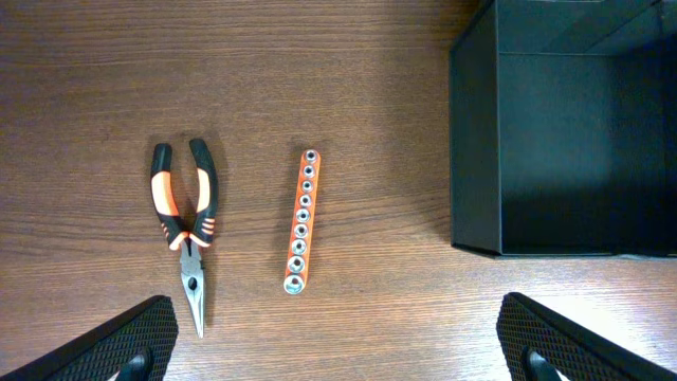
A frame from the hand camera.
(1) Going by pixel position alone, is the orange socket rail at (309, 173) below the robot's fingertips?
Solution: no
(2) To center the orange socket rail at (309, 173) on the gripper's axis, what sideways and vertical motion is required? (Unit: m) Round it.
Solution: left by 0.03, down by 0.04
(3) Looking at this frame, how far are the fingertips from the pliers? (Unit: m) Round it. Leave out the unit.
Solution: 0.23
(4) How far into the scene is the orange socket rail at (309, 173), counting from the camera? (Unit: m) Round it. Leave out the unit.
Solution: 0.29
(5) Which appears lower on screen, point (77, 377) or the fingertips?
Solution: point (77, 377)
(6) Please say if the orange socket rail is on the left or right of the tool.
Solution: left
